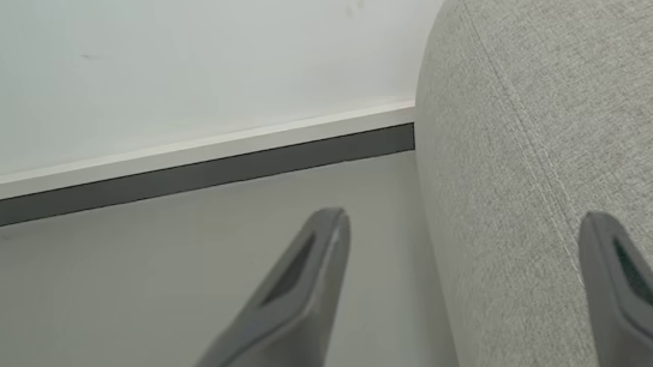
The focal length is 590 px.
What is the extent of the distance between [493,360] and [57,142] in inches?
25.81

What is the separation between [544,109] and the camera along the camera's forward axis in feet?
0.782

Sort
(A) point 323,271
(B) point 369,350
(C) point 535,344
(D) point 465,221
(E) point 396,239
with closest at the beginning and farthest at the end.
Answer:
(A) point 323,271
(C) point 535,344
(D) point 465,221
(B) point 369,350
(E) point 396,239

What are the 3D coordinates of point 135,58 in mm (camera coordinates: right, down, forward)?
(-199, -133, 686)

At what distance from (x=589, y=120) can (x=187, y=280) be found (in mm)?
546

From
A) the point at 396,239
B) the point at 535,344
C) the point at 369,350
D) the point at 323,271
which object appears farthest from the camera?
the point at 396,239

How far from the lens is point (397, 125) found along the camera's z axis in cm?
72.4

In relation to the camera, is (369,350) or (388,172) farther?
(388,172)

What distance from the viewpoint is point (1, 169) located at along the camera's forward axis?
0.778m

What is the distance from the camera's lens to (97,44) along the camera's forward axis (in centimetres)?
67.6

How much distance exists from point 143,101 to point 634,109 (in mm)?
608

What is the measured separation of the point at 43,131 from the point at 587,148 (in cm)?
67.3

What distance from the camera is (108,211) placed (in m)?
0.802

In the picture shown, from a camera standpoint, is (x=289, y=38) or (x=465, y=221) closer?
(x=465, y=221)

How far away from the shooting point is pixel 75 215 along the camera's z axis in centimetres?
81.2

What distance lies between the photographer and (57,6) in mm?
649

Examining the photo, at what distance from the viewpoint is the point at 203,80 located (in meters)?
0.703

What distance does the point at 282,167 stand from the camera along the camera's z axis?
77.4cm

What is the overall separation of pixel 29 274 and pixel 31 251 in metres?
0.038

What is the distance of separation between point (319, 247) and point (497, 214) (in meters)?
0.159

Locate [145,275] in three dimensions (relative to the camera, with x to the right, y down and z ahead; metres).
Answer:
(-0.195, 0.101, 0.706)

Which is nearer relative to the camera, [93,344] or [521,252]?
[521,252]

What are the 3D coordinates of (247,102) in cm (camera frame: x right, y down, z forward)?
(-9.0, -9.4, 72.2)
